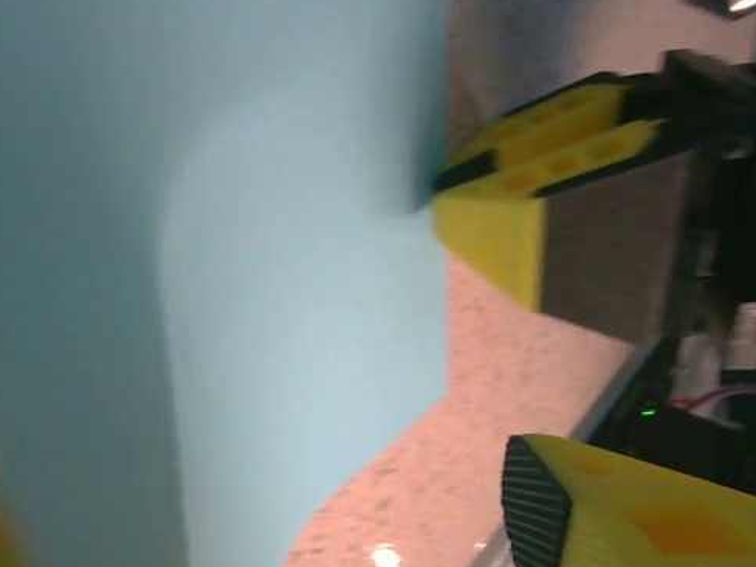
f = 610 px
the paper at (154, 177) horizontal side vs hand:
Left
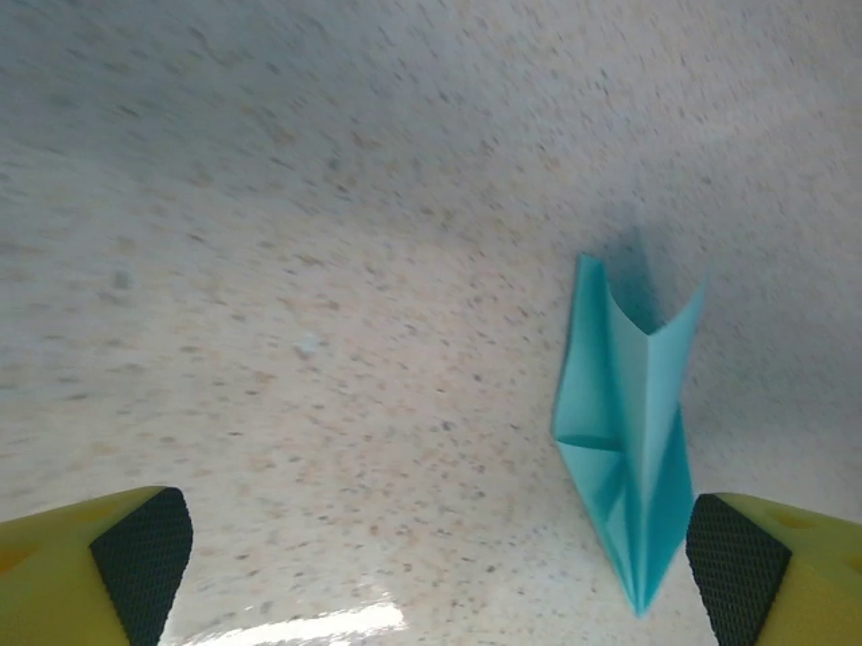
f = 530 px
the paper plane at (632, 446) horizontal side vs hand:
Right
